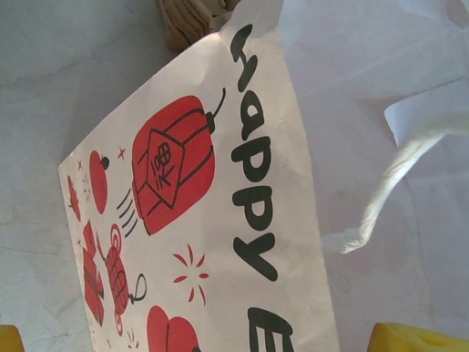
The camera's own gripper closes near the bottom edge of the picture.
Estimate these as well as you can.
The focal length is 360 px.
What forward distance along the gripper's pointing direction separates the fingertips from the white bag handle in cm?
8.4 cm
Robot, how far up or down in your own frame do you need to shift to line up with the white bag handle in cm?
Up: 4.0 cm
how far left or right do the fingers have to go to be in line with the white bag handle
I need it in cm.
Right: 11.8 cm
